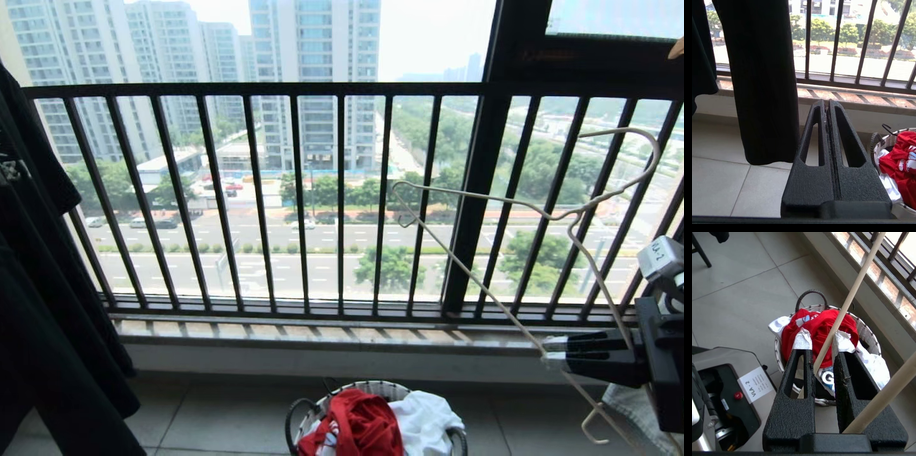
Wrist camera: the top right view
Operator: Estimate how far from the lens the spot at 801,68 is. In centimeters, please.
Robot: 105.2 cm from the camera.
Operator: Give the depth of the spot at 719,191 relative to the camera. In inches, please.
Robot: That's 37.2 in.
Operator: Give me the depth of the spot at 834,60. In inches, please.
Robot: It's 38.0 in away.
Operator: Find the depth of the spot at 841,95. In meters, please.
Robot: 1.010 m or so.
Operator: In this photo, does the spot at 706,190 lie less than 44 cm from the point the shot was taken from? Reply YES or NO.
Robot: NO
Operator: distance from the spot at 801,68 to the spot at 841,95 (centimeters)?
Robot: approx 24.8 cm
